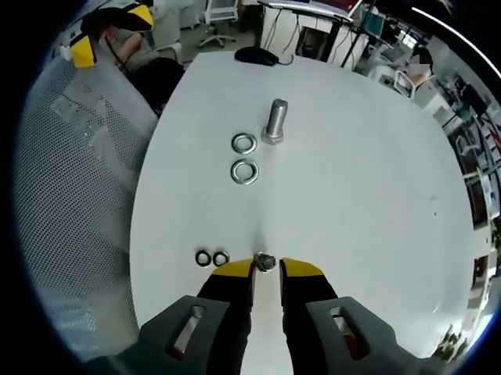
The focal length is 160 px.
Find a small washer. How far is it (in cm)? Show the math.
Location: (243, 136)
Endpoints: (232, 143), (257, 143)
Apparent size = 257 - 232 = 25 px
Real size ≈ 3.5 cm
Distance = focal length × real size / apparent size = 160 × 3.5 / 25 = 22.4 cm
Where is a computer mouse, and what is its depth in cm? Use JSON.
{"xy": [253, 55], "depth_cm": 30.3}
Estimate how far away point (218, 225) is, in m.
0.180
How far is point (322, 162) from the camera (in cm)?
22.7
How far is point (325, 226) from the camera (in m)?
0.192
